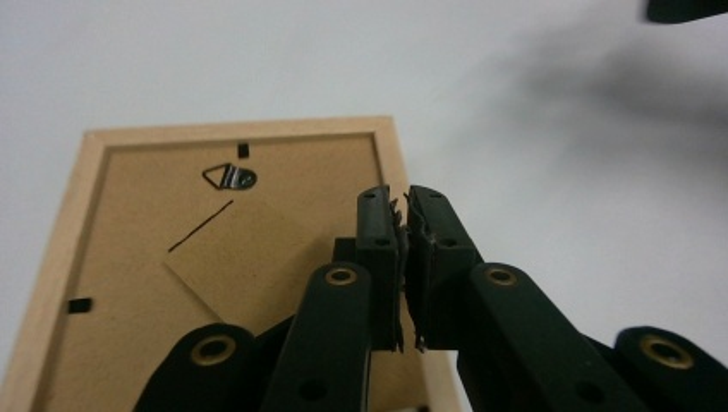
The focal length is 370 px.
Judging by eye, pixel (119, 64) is 21.1 cm from the camera.
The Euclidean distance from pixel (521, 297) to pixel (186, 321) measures 8.3 cm.
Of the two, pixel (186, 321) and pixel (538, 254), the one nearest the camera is pixel (186, 321).
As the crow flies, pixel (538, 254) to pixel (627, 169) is 8.3 cm.
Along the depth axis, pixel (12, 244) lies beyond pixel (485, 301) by 8.5 cm.
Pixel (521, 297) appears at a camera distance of 6.6 cm.
